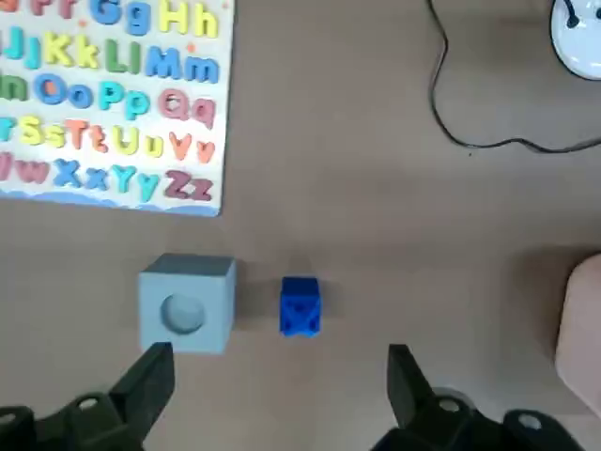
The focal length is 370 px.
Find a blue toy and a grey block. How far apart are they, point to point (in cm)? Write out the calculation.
Blue toy: pixel (300, 305), depth ≈ 40.3 cm
Grey block: pixel (187, 303), depth ≈ 40.0 cm
Gap in the image plane ≈ 12.5 cm
Depth gap = 40.3 − 40.0 = 0.3 cm
Total distance = √(gap in the image plane² + depth gap²) = √(12.5² + 0.3²) = 12.5 cm
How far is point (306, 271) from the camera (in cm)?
47.1
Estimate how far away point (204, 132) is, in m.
0.426
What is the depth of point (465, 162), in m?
0.452
